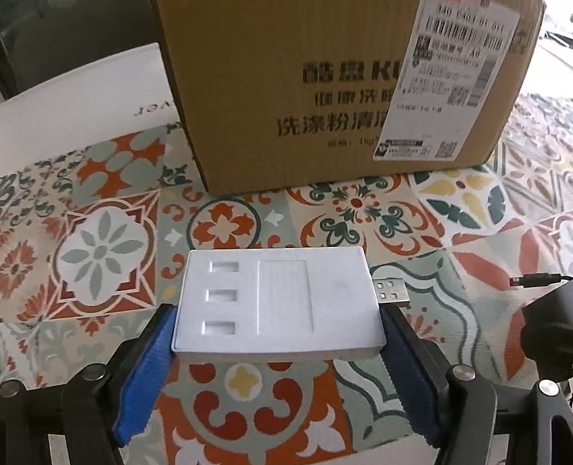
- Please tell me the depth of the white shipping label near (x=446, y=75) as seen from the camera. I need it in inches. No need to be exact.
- Maybe 6 in.
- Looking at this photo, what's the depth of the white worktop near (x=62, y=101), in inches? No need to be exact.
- It's about 14 in away.
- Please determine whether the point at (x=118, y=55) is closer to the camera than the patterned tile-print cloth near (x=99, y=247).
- No
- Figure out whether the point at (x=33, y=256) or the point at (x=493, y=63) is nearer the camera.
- The point at (x=493, y=63) is nearer the lens.
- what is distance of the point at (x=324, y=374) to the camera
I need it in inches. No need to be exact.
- 6 in from the camera.
